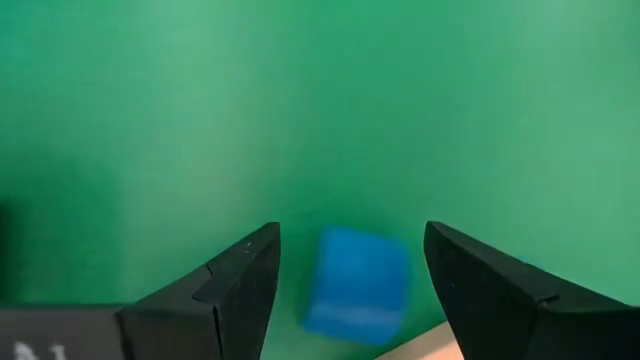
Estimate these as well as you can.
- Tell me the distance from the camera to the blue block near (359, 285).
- about 11.9 centimetres
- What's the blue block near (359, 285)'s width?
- about 3.6 centimetres
